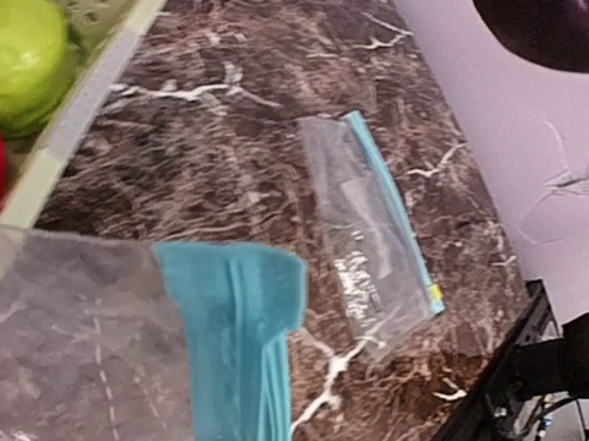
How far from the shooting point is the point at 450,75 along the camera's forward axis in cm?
71.8

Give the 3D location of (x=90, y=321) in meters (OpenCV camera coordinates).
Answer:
(-0.090, 0.044, 0.204)

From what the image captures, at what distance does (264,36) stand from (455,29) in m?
0.406

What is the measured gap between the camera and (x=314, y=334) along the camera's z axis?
336 millimetres

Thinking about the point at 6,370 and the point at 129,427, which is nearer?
the point at 6,370

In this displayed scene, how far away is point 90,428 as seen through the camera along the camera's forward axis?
0.193 metres

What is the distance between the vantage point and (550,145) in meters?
0.651

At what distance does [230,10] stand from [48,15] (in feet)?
0.748

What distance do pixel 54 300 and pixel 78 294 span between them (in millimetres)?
12

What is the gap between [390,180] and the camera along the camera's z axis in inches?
17.89

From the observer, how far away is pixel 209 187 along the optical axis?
318 millimetres

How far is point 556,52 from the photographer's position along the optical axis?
0.379ft

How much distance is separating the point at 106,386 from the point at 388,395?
0.239m

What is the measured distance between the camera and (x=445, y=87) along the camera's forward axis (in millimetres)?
728

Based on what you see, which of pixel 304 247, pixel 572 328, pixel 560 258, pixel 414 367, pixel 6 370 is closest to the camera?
pixel 6 370

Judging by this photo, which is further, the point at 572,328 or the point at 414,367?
the point at 572,328

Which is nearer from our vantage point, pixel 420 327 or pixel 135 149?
pixel 135 149

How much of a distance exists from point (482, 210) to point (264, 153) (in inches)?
14.33

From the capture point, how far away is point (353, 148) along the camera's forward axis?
42.4 centimetres

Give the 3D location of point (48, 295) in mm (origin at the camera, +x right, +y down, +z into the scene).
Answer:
(-107, 32, 196)

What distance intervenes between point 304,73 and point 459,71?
0.374 m

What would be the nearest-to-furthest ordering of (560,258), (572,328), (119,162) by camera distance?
(119,162)
(572,328)
(560,258)

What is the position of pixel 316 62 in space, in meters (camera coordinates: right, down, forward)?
(0.022, -0.150, 0.459)
